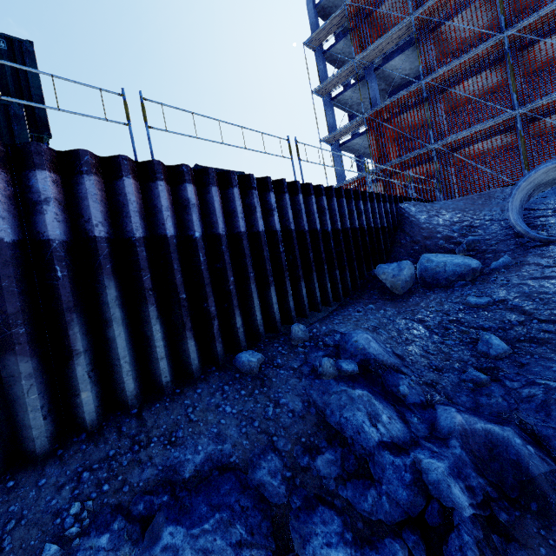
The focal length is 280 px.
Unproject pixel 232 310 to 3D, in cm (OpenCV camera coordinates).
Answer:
(-86, 61, 525)

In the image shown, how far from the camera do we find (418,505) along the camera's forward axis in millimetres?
2984

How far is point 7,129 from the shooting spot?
19.9 feet

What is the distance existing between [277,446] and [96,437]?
2.29m

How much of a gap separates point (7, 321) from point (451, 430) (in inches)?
218

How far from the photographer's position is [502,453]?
3262 mm

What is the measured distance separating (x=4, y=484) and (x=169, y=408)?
1.75 m

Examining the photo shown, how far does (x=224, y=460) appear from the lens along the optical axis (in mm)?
3398

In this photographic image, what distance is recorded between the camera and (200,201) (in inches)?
203

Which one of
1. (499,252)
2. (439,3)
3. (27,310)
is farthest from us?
(439,3)

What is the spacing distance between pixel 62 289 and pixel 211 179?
3.00 metres

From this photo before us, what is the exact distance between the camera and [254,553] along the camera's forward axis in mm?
2670

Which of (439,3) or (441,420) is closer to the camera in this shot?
(441,420)

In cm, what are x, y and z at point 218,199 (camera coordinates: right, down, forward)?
(-113, -149, 526)

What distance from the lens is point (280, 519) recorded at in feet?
9.63

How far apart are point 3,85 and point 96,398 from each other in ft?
28.7

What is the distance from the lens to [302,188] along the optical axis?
7.25m

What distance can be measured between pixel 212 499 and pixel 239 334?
2.61 metres

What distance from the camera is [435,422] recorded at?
3.82 metres

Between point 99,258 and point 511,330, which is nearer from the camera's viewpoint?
point 99,258

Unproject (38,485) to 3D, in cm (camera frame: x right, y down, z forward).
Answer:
(-258, 223, 300)

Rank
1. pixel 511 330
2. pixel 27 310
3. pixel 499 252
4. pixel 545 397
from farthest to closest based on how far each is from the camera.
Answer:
1. pixel 499 252
2. pixel 511 330
3. pixel 545 397
4. pixel 27 310

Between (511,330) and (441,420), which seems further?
(511,330)
